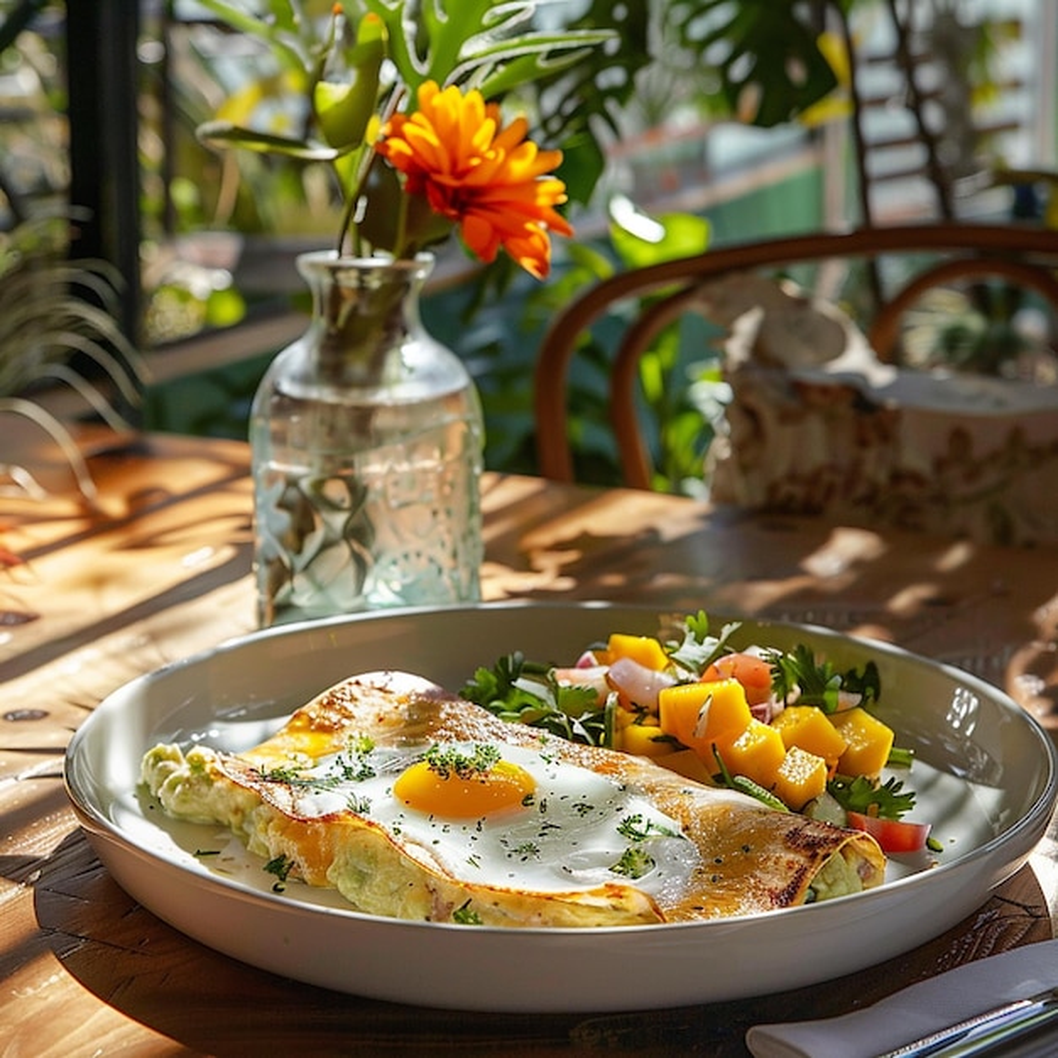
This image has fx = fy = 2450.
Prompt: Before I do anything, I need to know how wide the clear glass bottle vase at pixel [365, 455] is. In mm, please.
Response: ~81 millimetres

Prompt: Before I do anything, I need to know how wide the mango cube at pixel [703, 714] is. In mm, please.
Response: ~24 millimetres

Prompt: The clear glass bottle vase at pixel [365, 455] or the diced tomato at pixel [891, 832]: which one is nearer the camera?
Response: the diced tomato

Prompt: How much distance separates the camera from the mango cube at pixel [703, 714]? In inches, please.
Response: ~27.6 inches

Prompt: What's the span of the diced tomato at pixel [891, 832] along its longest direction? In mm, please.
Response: ~22 millimetres

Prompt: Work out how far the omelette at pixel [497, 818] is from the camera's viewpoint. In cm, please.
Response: ~64.8 centimetres

